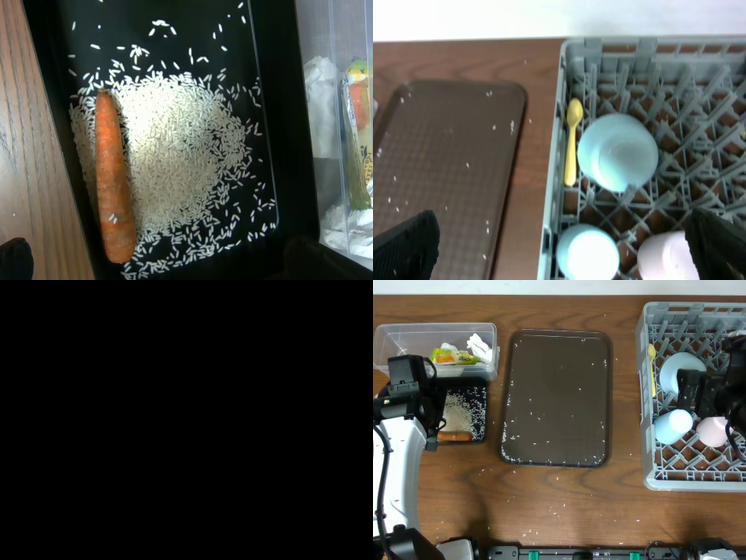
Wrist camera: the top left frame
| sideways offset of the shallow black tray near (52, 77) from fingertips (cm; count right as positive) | -7.6 |
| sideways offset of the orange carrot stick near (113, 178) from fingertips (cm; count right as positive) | -3.0 |
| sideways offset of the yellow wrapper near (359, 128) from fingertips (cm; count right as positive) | 17.6 |
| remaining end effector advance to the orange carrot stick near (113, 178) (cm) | 10.4 |
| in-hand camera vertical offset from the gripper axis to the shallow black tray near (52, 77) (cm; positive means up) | 3.3 |
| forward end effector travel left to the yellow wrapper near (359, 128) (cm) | 15.2 |
